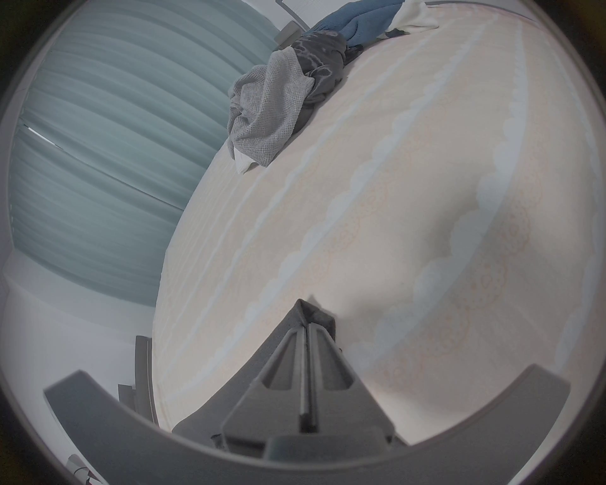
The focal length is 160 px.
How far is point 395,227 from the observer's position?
8.4cm

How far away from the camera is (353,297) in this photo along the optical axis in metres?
0.087

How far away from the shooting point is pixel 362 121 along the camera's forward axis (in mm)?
128

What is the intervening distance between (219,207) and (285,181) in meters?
0.211

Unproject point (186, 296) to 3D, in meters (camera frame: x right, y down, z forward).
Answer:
(-0.251, 0.114, 0.300)

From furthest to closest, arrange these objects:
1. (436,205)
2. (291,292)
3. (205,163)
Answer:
(205,163), (291,292), (436,205)

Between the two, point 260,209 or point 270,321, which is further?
point 260,209

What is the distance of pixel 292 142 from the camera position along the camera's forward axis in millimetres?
199

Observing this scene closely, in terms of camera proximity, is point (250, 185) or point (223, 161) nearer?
point (250, 185)

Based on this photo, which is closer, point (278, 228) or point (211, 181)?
point (278, 228)

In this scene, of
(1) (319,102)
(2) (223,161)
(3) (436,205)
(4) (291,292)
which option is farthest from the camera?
(2) (223,161)

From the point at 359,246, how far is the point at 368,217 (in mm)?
20

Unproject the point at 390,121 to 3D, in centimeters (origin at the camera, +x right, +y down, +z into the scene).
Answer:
(7.3, -10.1, 10.7)

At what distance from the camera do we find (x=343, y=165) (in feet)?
0.408

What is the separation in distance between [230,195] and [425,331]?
0.328 meters

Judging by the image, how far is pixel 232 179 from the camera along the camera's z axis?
0.329 m

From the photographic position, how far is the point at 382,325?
7.2cm

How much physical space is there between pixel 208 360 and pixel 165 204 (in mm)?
1564

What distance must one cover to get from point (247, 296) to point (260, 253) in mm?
43

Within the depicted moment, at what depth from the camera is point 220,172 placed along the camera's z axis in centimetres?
48.4

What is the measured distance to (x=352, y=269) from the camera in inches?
3.65

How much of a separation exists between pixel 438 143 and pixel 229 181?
37.3cm

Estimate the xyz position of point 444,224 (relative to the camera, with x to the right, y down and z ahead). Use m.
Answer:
(0.071, -0.009, 0.066)
